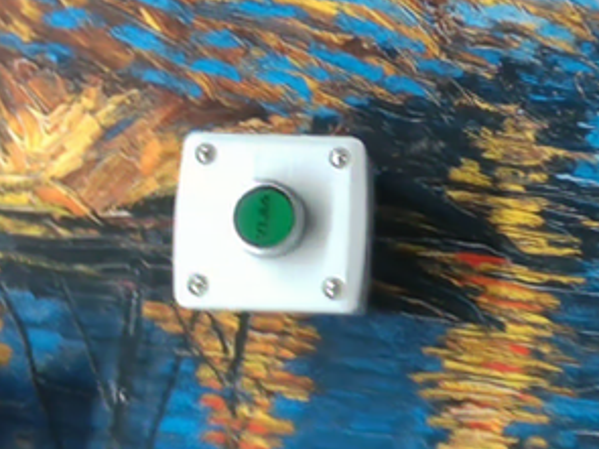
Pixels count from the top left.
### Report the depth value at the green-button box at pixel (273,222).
Approximately 352 millimetres.

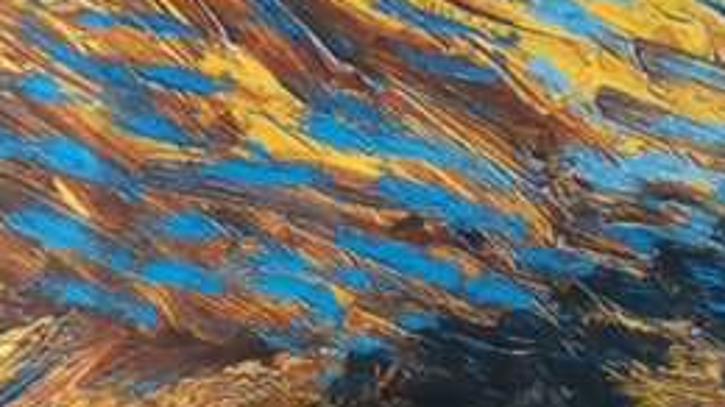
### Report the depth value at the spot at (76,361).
Approximately 356 millimetres.

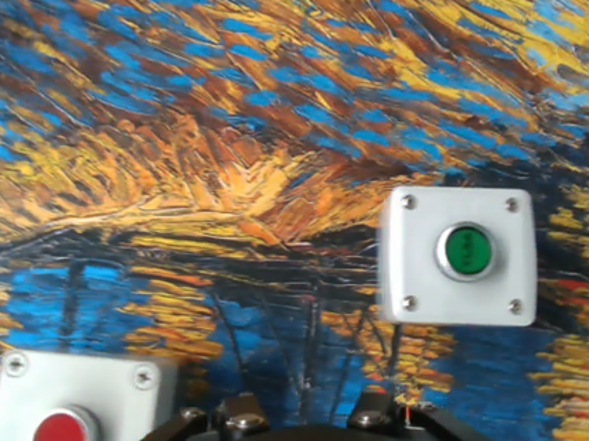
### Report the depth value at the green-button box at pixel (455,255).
Approximately 311 millimetres.

